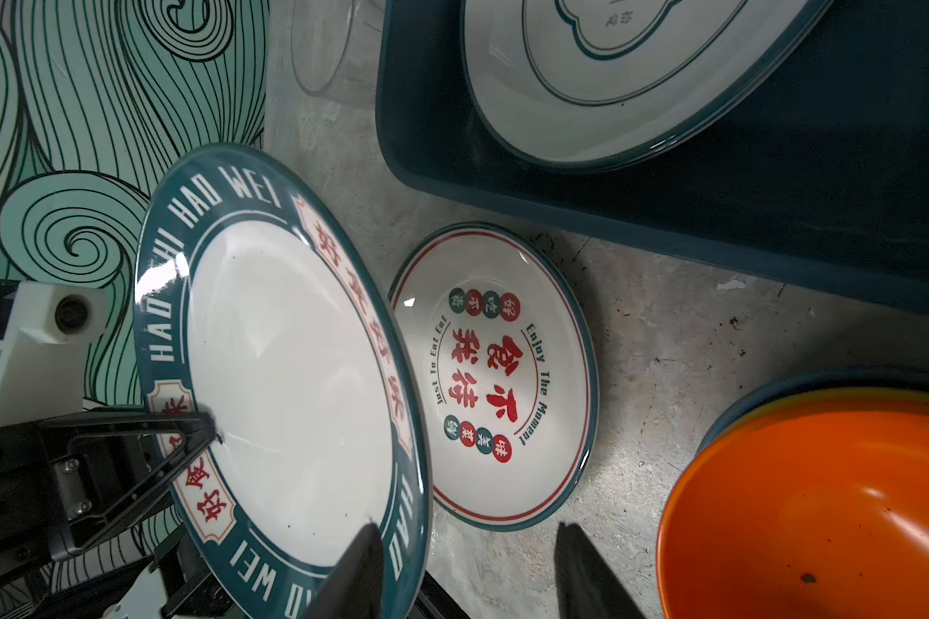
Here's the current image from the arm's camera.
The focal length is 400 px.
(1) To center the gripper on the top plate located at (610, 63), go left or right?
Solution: Right
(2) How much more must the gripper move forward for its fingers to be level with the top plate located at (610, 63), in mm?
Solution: 172 millimetres
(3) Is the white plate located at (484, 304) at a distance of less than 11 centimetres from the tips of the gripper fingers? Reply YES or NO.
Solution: NO
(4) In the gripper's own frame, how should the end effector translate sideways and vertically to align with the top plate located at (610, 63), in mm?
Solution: 75 millimetres right, 106 millimetres up
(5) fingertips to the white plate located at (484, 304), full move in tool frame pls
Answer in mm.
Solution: 16 millimetres right, 32 millimetres down, 199 millimetres forward
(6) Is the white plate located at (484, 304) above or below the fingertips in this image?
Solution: Above
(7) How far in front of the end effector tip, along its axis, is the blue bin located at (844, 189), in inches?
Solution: 3.9 inches
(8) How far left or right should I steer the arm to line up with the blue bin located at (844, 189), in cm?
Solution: 15.3 centimetres right
